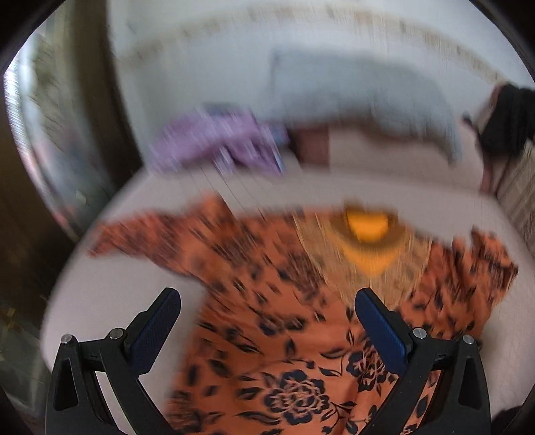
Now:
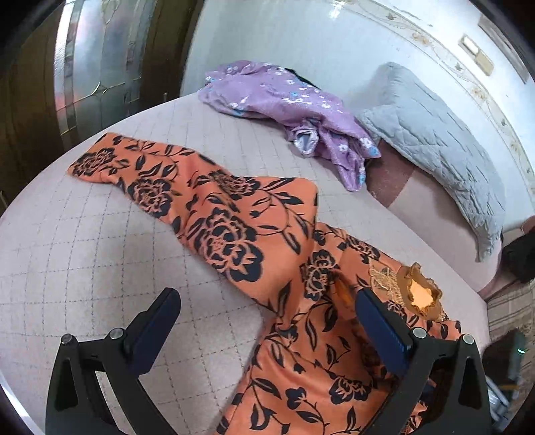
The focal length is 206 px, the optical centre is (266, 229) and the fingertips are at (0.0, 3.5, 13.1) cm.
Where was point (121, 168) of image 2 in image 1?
[117, 241]
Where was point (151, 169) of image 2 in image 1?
[135, 235]
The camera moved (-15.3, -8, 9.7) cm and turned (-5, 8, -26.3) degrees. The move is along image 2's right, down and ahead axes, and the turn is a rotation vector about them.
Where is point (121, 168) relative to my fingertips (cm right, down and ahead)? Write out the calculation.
Match in image 1: (117, 241)
Lens distortion: too large to triangulate
Depth by eye ≈ 21.5 cm
Right of the camera ≈ -19.4 cm
Down from the camera ≈ -8.1 cm
Offset = (right, down, depth) - fingertips = (-19.4, -8.1, 21.5) - (0.0, 3.5, 13.1) = (-19.4, -11.6, 8.4) cm
Would the fingertips close on that exact spot? no
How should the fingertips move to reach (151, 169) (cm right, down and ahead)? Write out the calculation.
Match in image 1: (135, 235)
Lens distortion: too large to triangulate
Depth by eye ≈ 24.2 cm
Right of the camera ≈ -15.8 cm
Down from the camera ≈ -8.3 cm
Offset = (right, down, depth) - fingertips = (-15.8, -8.3, 24.2) - (0.0, 3.5, 13.1) = (-15.8, -11.8, 11.1) cm
Would the fingertips close on that exact spot? no
